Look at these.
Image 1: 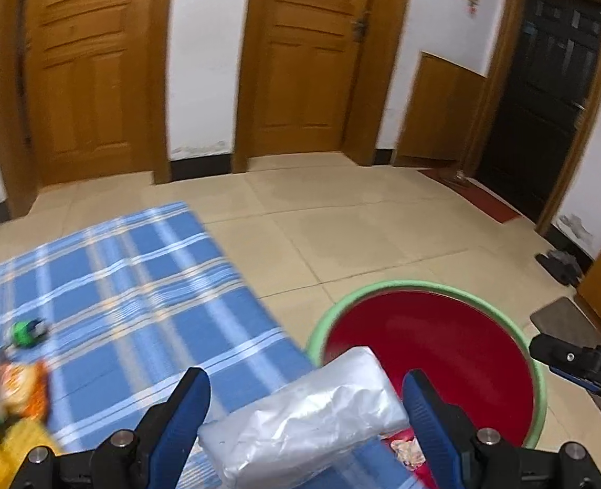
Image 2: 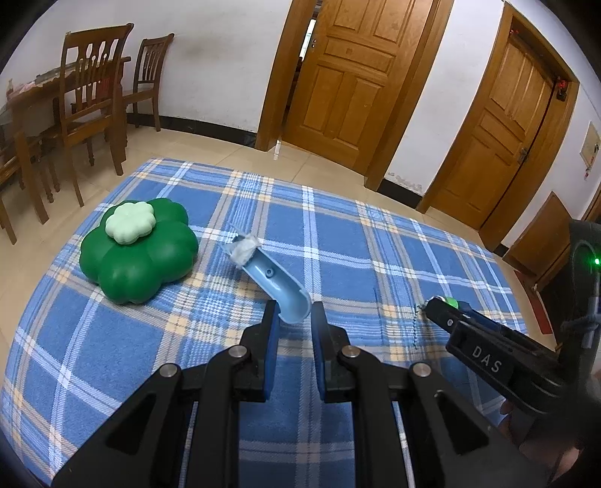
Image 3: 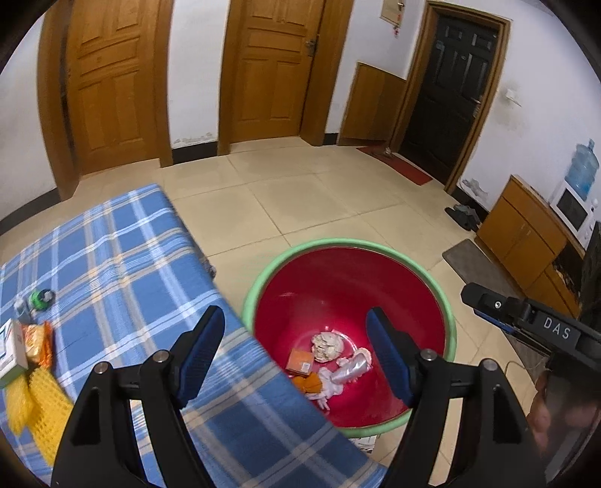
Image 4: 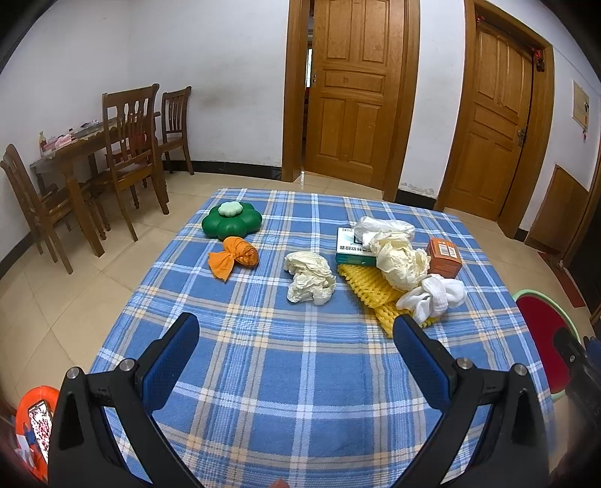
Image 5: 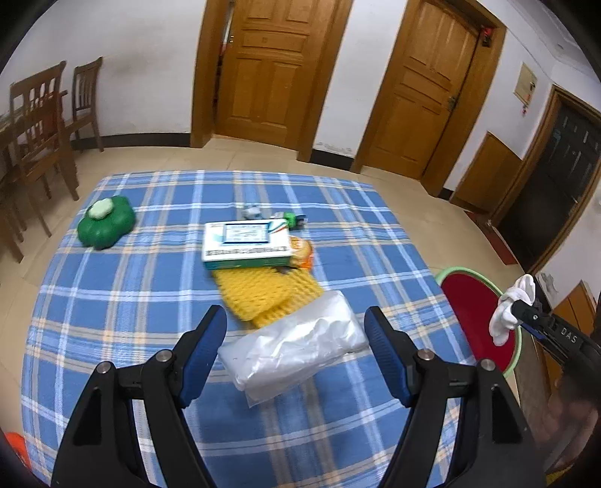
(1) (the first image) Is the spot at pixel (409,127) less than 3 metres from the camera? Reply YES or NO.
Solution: YES
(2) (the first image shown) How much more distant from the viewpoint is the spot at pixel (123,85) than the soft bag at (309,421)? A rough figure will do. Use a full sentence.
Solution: Relative to the camera, the spot at pixel (123,85) is deeper than the soft bag at (309,421) by 1.3 metres.
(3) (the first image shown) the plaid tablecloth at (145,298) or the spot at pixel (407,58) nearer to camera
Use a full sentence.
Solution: For the plaid tablecloth at (145,298) versus the spot at pixel (407,58), closer to the camera is the plaid tablecloth at (145,298).
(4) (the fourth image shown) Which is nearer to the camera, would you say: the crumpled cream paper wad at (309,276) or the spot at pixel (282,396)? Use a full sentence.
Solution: Measured from the camera, the closer of the crumpled cream paper wad at (309,276) and the spot at pixel (282,396) is the spot at pixel (282,396).
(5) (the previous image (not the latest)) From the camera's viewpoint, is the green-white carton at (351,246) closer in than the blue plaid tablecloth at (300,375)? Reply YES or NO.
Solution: NO
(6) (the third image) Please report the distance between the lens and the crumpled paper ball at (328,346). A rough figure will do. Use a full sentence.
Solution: From the lens, the crumpled paper ball at (328,346) is about 0.4 metres away.
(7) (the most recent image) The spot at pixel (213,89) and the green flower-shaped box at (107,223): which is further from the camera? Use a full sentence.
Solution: Between the spot at pixel (213,89) and the green flower-shaped box at (107,223), the object deeper in the scene is the spot at pixel (213,89).
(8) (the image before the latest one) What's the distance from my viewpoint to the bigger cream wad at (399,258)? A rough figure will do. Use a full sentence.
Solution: The bigger cream wad at (399,258) is at a depth of 0.2 metres.
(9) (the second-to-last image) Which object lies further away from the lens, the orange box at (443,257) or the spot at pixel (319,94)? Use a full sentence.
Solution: In terms of distance to the camera, between the orange box at (443,257) and the spot at pixel (319,94) the larger belongs to the spot at pixel (319,94).
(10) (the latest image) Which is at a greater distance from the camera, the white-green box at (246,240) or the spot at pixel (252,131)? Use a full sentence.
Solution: Between the white-green box at (246,240) and the spot at pixel (252,131), the more distant from the lens is the spot at pixel (252,131).
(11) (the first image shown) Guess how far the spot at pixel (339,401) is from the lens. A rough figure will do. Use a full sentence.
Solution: The camera sees the spot at pixel (339,401) at a depth of 0.1 metres.
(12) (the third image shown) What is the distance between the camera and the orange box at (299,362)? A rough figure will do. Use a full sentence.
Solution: The range from the camera to the orange box at (299,362) is 0.4 metres.
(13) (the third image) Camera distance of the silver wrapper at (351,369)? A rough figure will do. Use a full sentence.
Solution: The picture puts the silver wrapper at (351,369) at a depth of 0.4 metres.
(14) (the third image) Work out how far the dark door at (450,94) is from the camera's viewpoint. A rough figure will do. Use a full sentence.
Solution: Seen from the camera, the dark door at (450,94) lies at a depth of 1.5 metres.
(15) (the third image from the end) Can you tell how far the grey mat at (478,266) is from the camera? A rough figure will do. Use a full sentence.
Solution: The camera sees the grey mat at (478,266) at a depth of 1.2 metres.
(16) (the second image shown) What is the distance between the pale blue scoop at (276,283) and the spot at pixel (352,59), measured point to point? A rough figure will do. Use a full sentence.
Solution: The distance separating the pale blue scoop at (276,283) and the spot at pixel (352,59) is roughly 1.9 metres.
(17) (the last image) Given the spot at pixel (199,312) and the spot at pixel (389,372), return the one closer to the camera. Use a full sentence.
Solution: Out of the spot at pixel (199,312) and the spot at pixel (389,372), closest to the camera is the spot at pixel (389,372).
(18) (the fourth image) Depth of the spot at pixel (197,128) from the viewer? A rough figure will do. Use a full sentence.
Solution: From the lens, the spot at pixel (197,128) is about 1.9 metres away.
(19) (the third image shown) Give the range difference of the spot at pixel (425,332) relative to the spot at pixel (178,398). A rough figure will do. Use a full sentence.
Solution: The spot at pixel (425,332) sits deeper in the scene than the spot at pixel (178,398), by 0.2 metres.
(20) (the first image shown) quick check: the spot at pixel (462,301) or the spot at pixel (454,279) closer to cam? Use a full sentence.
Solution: In the comparison between the spot at pixel (462,301) and the spot at pixel (454,279), the closer to the camera is the spot at pixel (462,301).
